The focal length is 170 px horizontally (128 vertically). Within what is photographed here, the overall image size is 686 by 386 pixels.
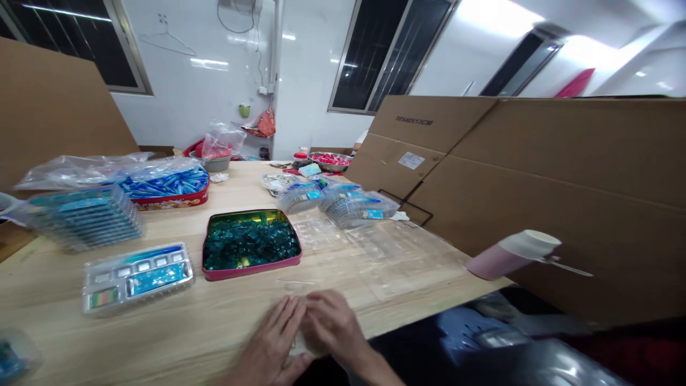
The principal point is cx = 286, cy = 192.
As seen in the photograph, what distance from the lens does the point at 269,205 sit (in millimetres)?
697

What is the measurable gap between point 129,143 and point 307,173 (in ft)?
3.378

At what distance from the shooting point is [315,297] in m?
0.321

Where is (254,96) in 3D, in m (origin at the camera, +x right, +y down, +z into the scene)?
(-0.316, -1.268, 1.661)

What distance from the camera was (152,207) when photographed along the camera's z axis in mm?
623

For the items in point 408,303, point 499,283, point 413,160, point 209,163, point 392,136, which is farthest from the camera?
point 209,163

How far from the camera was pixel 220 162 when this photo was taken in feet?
3.150

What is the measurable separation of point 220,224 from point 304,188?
331 mm

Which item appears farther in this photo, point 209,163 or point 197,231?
point 209,163

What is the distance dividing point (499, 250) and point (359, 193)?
0.409m

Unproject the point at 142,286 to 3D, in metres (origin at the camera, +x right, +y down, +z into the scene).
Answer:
(-0.260, 0.225, 0.304)

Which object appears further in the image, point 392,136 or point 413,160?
point 392,136

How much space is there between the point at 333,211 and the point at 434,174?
1.302ft

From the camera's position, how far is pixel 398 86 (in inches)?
88.40

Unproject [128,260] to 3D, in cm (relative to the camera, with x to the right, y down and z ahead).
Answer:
(-29.4, 16.6, 31.2)

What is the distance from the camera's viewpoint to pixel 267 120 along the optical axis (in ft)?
5.493

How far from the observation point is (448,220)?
1.888ft

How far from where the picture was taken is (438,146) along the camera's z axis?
1.887ft

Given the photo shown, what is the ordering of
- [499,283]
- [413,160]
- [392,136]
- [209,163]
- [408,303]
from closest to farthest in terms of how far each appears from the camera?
[408,303] < [499,283] < [413,160] < [392,136] < [209,163]

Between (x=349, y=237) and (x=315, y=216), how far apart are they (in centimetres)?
15.4

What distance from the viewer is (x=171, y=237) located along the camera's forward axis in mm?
501

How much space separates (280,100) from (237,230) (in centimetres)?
168.6

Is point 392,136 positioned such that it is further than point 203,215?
Yes
